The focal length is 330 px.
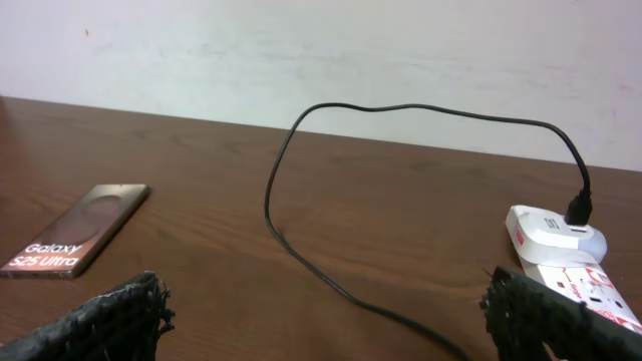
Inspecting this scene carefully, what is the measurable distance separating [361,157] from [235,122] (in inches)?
11.05

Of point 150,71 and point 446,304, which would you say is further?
point 150,71

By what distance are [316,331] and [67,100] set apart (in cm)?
82.8

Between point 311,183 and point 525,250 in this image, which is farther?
point 311,183

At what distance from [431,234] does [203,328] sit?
0.833 ft

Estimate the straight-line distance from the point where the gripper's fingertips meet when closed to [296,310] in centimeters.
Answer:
20.4

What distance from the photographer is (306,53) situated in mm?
552

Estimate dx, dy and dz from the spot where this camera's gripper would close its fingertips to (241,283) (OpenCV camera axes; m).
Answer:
(-0.073, 0.064, 0.214)

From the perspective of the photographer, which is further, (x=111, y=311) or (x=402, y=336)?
(x=402, y=336)

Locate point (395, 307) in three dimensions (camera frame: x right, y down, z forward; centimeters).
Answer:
(6.8, 11.3, 28.6)

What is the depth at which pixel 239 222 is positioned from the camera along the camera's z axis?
389 mm

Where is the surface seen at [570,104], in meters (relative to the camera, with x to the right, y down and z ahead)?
(0.375, -0.110, 0.479)

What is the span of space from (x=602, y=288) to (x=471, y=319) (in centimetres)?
12.1

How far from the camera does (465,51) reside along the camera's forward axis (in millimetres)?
484

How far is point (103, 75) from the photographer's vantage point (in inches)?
27.30

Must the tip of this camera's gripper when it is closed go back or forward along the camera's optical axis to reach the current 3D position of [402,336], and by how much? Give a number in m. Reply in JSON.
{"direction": "forward", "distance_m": 0.167}

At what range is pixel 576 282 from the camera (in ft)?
0.940

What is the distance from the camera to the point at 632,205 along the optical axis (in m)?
0.420

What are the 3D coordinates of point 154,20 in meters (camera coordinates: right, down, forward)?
(-0.303, -0.295, 0.600)

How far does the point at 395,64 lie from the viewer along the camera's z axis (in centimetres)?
52.1

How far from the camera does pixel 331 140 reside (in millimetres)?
588

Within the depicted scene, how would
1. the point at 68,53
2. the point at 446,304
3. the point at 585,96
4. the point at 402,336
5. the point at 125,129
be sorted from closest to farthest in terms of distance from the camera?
1. the point at 402,336
2. the point at 446,304
3. the point at 585,96
4. the point at 125,129
5. the point at 68,53

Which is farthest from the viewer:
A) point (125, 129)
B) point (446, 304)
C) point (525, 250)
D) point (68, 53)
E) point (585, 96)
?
point (68, 53)

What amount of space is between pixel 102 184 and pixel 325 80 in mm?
381

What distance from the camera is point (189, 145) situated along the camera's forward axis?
22.45 inches

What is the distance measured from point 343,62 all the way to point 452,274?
0.375 metres

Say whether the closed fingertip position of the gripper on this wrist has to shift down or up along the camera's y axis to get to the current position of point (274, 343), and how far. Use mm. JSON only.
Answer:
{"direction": "down", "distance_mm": 95}
